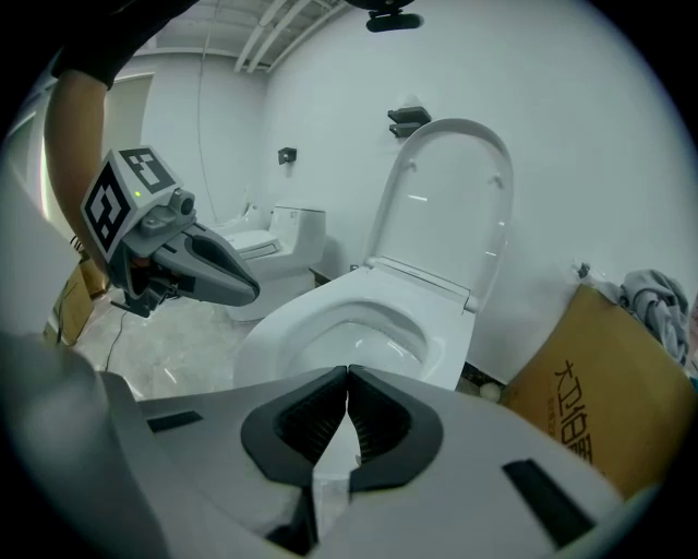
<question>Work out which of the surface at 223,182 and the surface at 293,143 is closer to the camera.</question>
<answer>the surface at 293,143</answer>
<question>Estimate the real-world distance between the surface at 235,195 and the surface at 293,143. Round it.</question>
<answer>0.98 m</answer>
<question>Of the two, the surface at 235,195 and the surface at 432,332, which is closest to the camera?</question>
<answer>the surface at 432,332</answer>
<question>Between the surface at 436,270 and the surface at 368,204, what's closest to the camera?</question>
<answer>the surface at 436,270</answer>
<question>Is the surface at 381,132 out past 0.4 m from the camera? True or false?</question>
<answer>true</answer>
